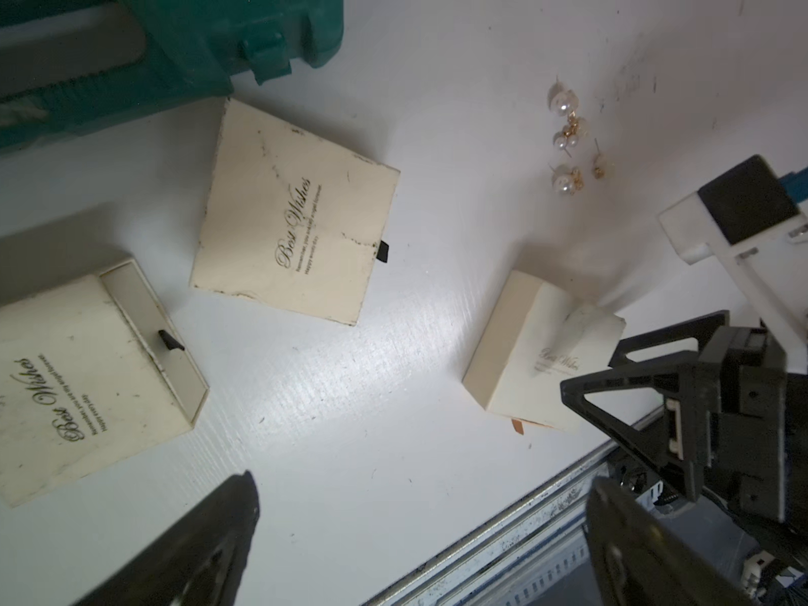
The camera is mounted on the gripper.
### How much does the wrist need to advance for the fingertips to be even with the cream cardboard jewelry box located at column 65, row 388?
4.8 cm

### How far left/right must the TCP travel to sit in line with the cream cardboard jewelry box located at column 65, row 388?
left: 14.7 cm

